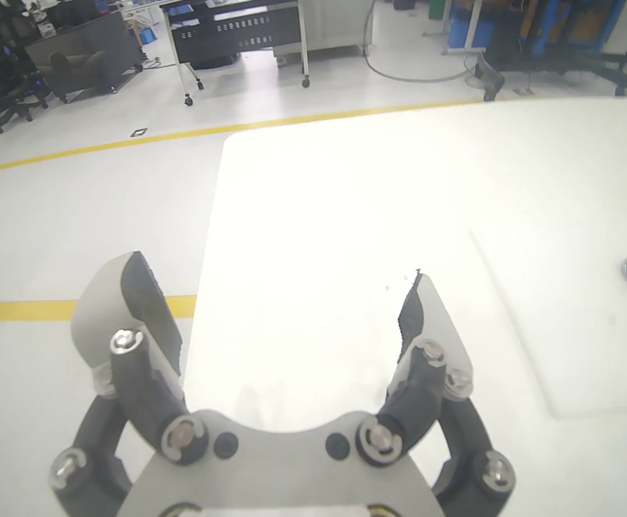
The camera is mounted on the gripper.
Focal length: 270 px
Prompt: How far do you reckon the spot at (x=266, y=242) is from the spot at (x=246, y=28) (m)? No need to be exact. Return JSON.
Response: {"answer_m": 2.6}

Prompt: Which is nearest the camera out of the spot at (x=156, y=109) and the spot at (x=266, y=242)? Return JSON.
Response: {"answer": "spot at (x=266, y=242)"}

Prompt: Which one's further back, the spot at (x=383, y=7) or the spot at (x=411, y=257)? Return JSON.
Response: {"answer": "spot at (x=383, y=7)"}

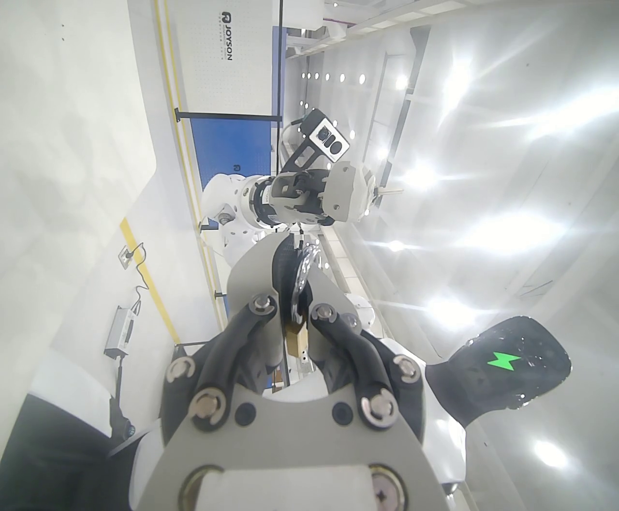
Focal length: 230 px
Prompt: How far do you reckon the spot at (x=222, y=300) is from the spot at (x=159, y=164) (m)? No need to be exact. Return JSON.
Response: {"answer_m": 2.8}

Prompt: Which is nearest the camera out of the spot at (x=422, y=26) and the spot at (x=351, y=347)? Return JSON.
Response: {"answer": "spot at (x=351, y=347)"}

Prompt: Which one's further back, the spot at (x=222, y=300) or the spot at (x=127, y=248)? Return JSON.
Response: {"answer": "spot at (x=222, y=300)"}

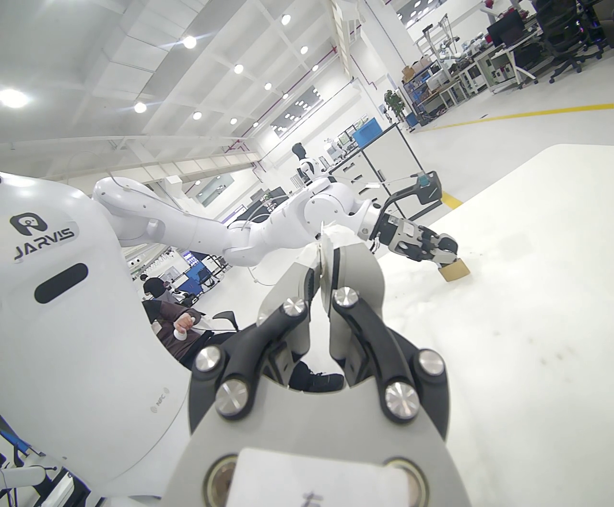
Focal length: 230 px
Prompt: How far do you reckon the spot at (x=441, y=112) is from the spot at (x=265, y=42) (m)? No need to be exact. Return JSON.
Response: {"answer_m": 4.4}

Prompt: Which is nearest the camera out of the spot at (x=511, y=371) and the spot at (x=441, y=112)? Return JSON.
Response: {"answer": "spot at (x=511, y=371)"}

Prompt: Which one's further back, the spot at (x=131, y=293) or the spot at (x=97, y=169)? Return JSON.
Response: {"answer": "spot at (x=97, y=169)"}

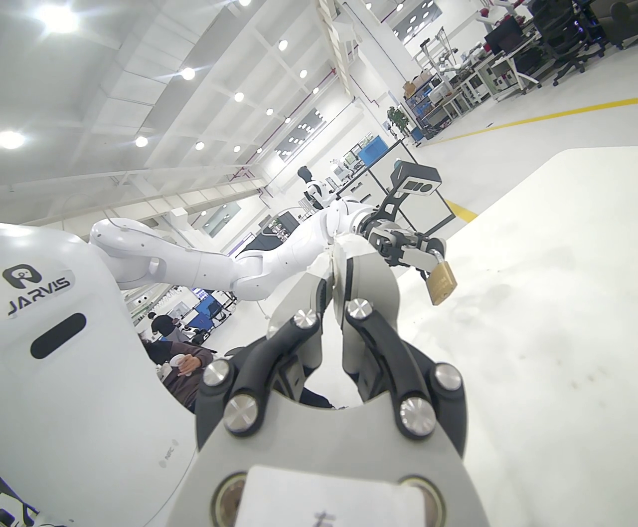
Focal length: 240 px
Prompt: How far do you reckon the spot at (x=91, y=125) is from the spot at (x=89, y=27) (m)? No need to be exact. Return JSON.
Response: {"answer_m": 1.5}

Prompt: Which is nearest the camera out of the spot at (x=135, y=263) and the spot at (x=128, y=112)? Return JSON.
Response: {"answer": "spot at (x=135, y=263)"}

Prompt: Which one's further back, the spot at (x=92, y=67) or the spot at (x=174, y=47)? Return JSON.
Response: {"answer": "spot at (x=174, y=47)"}

